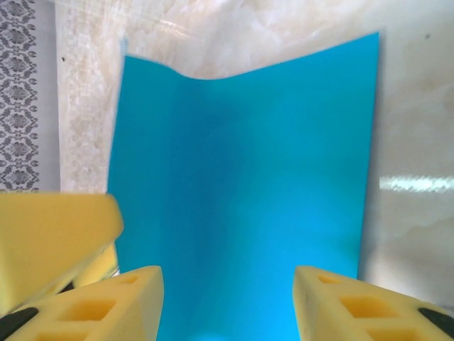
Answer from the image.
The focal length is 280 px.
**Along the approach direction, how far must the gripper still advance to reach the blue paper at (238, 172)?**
About 7.1 centimeters

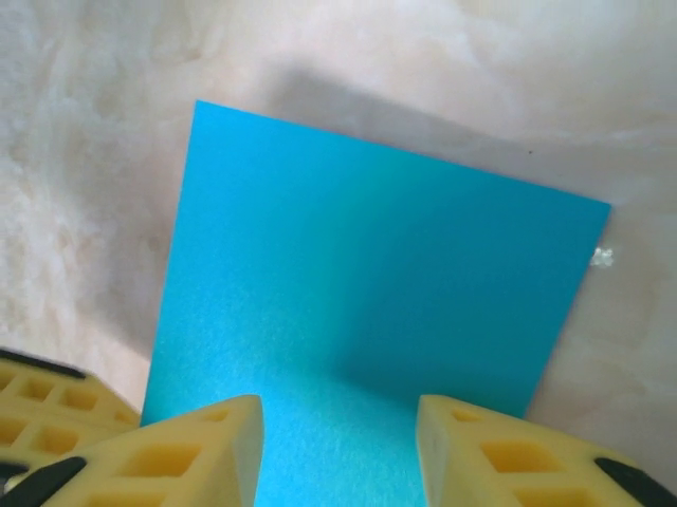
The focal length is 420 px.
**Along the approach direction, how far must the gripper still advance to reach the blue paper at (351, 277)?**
About 1.8 centimeters

